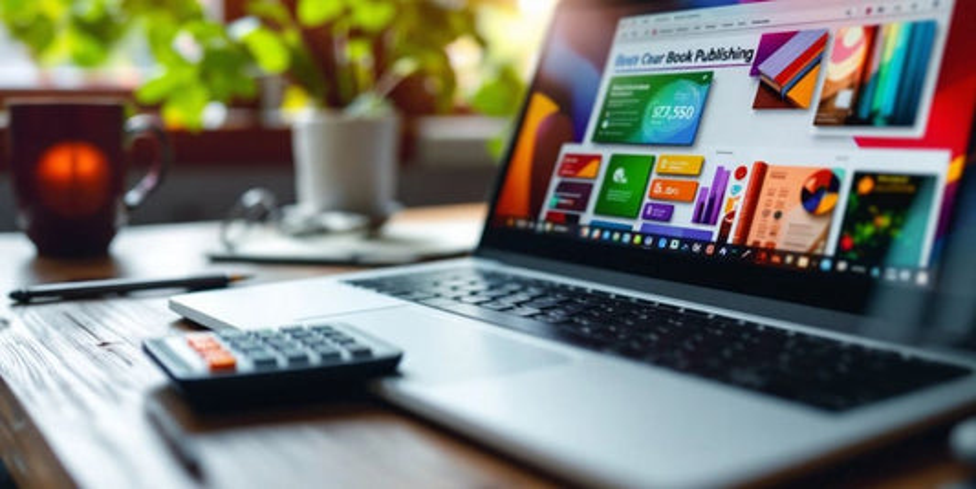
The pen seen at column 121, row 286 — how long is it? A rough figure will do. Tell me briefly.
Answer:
I'd guess 13 centimetres.
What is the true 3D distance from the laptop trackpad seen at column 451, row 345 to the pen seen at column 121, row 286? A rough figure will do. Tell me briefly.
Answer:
That's roughly 25 centimetres.
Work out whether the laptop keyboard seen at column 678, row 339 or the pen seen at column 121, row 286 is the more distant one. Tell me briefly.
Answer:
The pen is the more distant one.
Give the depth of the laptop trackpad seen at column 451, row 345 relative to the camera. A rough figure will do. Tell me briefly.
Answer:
The camera is 59 centimetres from the laptop trackpad seen at column 451, row 345.
